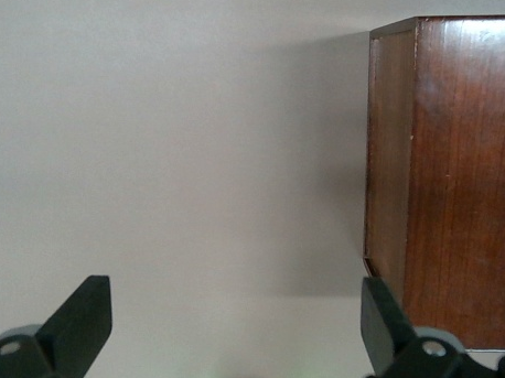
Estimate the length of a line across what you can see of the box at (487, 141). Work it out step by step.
True size ~ 33.7 cm
Edges: (487, 17), (487, 347)
Apparent size = 347 - 17 = 330 px
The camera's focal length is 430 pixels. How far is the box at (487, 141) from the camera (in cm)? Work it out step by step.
Distance from the camera = focal length * true size / apparent size = 430 * 33.7 / 330 = 43.9 cm
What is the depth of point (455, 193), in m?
0.417
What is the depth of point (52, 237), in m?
0.672
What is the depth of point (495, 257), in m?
0.426
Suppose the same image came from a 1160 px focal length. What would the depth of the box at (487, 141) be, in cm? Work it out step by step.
Distance from the camera = focal length * true size / apparent size = 1160 * 33.7 / 330 = 118.5 cm
